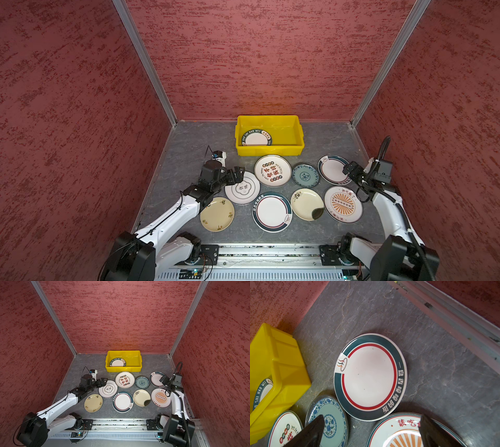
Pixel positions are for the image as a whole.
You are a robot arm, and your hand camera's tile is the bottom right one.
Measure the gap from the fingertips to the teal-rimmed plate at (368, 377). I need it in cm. about 14.2cm
